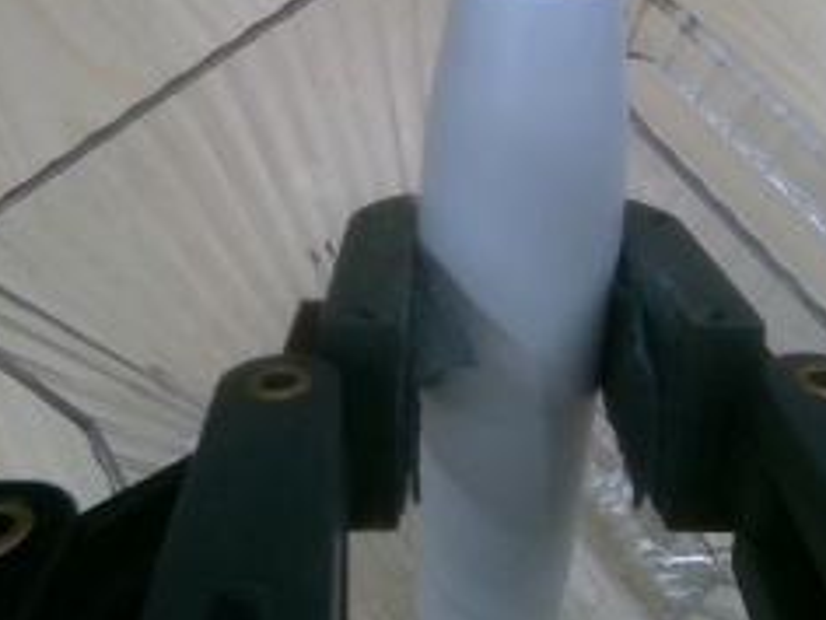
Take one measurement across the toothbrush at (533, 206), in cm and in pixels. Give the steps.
Real size ≈ 2.3 cm
Edges: (421, 205), (621, 207)
Size in the image = √((621 - 421)² + (207 - 205)²) = 200 px
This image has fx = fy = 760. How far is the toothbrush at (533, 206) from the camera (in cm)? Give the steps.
Distance = focal length × real size / size in the image = 760 × 2.3 / 200 = 8.7 cm
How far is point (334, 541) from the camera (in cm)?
5.3
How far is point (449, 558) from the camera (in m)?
0.11
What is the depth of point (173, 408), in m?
0.19
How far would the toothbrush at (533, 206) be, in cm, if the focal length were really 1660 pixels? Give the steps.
Distance = focal length × real size / size in the image = 1660 × 2.3 / 200 = 19.1 cm
